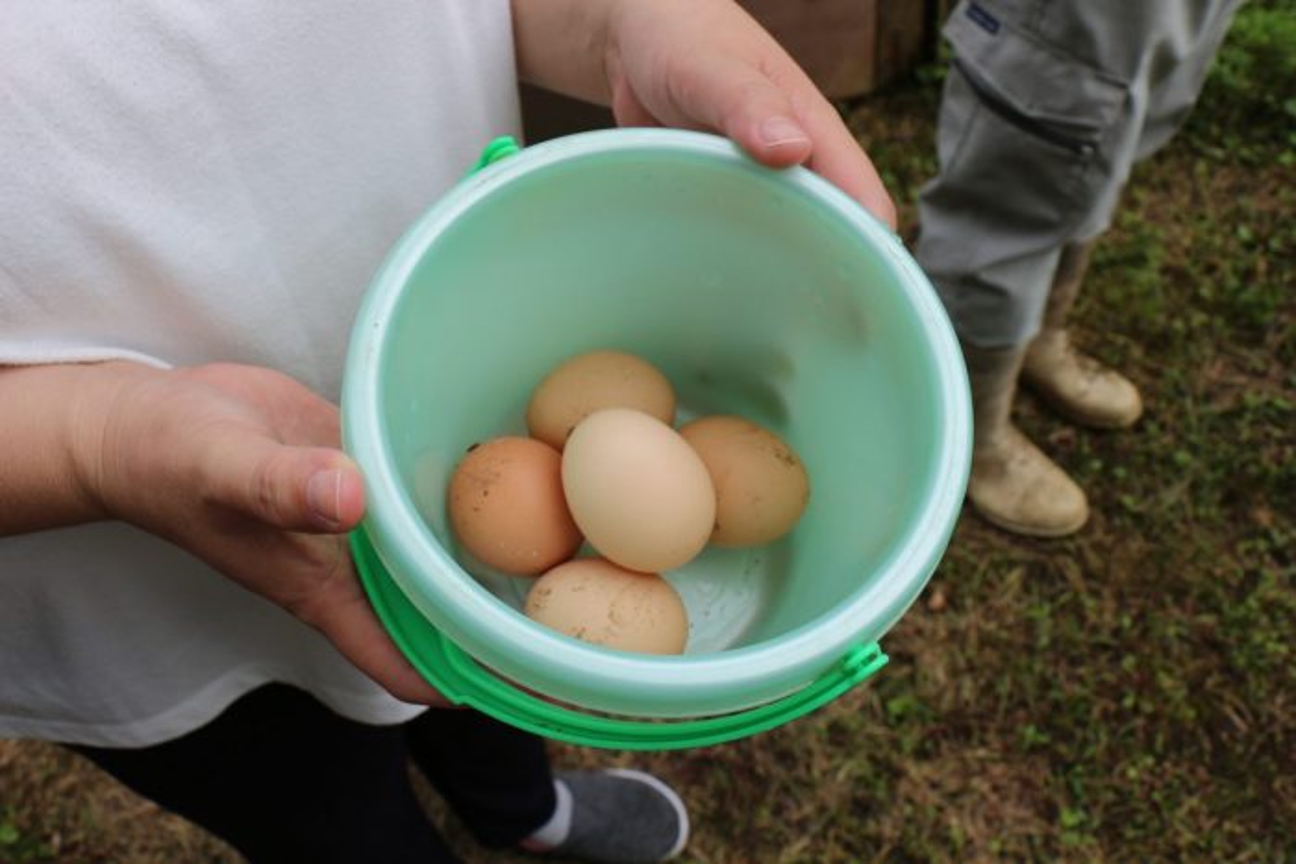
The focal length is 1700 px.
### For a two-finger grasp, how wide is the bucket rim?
About 17.1 centimeters, judging by the image.

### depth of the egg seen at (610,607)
Its depth is about 54.5 centimeters.

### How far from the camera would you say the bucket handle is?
I'd estimate 50.3 centimeters.

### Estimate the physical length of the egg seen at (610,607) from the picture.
It's about 5.2 centimeters long.

